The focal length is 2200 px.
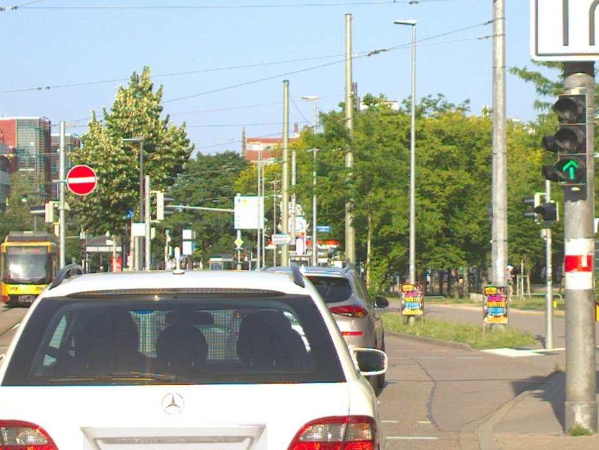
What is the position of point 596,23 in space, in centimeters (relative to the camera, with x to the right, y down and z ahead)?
(265, -178, 1969)

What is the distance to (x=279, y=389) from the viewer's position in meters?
8.53

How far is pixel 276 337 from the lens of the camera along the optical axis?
854 cm

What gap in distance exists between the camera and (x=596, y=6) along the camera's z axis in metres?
19.7

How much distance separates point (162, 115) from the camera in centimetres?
5690

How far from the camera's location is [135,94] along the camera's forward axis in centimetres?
5749

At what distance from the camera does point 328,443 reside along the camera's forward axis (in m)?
8.34

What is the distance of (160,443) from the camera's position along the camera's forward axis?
825 centimetres

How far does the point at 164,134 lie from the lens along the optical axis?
56851 millimetres

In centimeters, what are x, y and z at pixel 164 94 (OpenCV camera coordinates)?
(-355, -337, 5781)

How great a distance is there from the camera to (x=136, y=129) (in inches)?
2251
